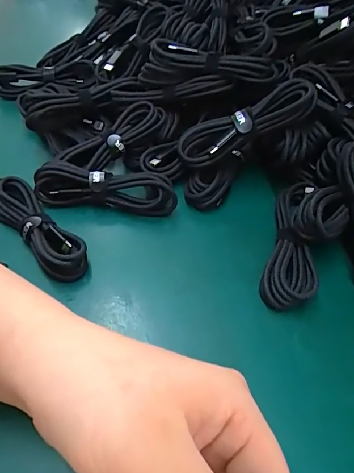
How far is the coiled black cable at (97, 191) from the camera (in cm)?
30.4
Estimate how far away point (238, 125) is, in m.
0.28
